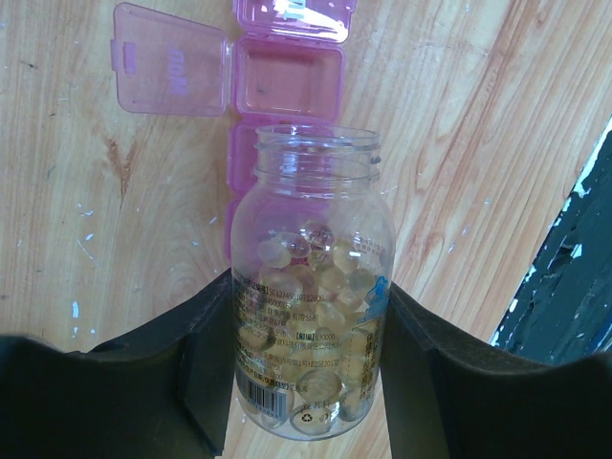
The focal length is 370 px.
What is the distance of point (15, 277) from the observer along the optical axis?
16.6 centimetres

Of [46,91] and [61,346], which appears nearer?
[46,91]

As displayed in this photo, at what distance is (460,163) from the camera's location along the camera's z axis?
0.559ft

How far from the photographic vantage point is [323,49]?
137mm

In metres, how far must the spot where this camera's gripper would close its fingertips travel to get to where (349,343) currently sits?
0.04

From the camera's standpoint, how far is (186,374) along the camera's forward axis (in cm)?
7.8

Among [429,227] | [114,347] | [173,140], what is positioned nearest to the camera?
[114,347]

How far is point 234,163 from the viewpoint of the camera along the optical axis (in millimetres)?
140

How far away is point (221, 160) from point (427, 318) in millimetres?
107

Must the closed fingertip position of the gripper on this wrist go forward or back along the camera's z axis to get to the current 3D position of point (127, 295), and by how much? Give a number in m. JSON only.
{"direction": "forward", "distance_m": 0.025}

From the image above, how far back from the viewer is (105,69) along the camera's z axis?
0.469 ft

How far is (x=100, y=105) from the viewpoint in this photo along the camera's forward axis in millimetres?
147

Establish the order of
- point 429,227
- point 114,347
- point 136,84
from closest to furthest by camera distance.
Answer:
point 114,347, point 136,84, point 429,227

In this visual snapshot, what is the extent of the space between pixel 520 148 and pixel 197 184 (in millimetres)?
147

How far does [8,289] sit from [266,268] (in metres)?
0.14

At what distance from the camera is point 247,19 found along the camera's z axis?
12.4cm

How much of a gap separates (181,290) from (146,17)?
4.55 inches

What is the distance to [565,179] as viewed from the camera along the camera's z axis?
17.8cm

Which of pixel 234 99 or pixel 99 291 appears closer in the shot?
pixel 234 99

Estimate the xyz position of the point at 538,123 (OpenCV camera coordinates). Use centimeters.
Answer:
(10.3, -5.0, 16.8)

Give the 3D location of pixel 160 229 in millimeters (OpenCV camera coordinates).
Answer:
(-68, -1, 166)

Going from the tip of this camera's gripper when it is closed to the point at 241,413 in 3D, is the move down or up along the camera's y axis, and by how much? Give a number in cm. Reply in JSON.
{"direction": "down", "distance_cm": 8.1}

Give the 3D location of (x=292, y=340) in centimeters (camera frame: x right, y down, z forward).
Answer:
(-0.6, 3.0, 10.5)

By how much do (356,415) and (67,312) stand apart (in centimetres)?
14.2

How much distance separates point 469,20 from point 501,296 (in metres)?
0.13

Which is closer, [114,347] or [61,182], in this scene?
[114,347]

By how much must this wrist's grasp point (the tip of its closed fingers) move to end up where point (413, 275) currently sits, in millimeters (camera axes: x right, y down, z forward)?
(52, 3, 38)
